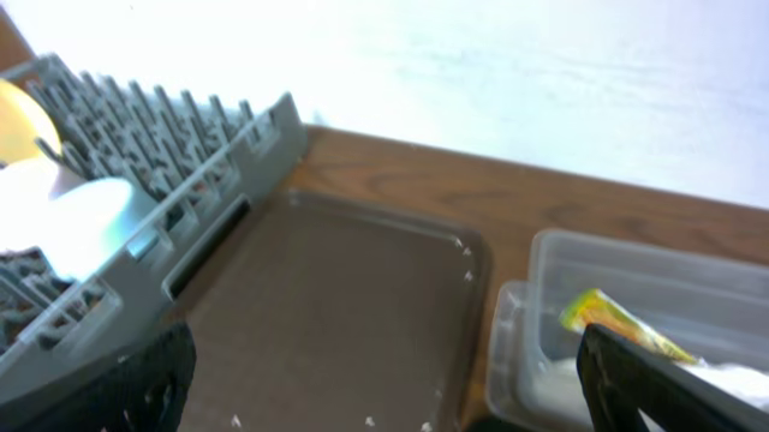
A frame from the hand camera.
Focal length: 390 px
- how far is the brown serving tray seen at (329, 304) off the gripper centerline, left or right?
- 56 millimeters left.
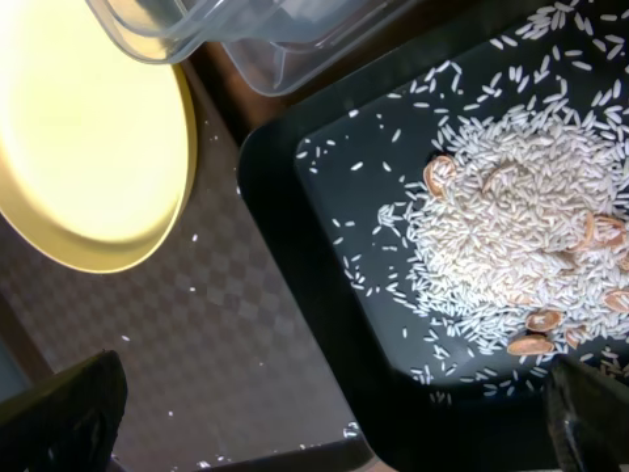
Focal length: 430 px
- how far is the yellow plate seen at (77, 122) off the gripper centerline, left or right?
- 161 millimeters left.
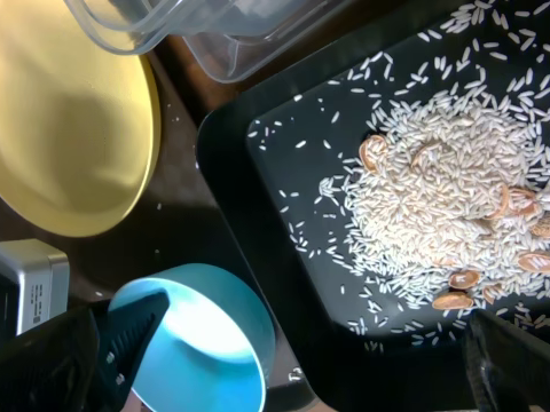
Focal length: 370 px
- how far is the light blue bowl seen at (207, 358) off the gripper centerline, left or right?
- 53 millimeters left.
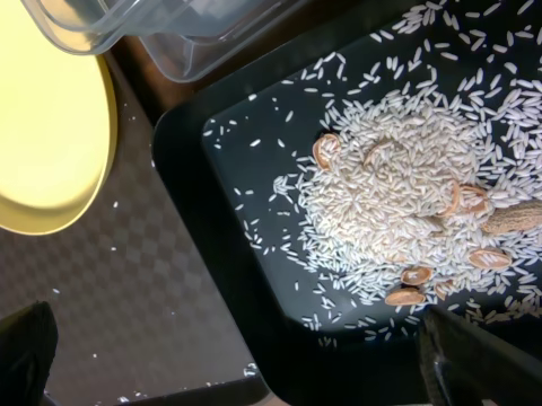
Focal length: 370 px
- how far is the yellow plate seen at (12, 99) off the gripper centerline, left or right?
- 162 millimeters left.
